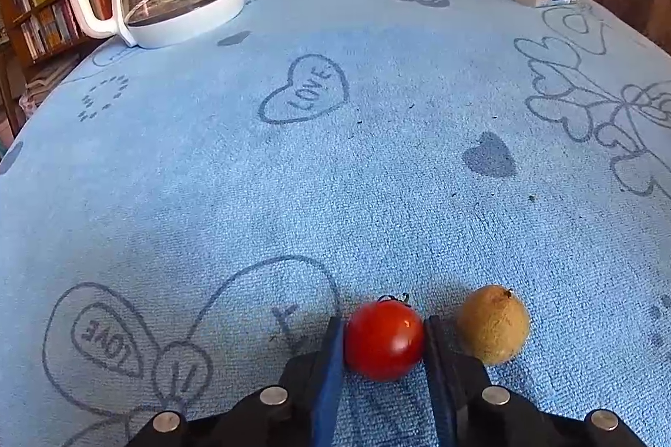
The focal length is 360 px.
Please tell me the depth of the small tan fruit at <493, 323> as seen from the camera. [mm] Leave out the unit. 114
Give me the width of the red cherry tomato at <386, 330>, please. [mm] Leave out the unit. 25
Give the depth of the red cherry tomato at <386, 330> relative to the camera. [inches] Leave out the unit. 4.3
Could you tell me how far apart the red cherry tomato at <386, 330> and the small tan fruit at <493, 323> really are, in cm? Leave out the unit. 3.6
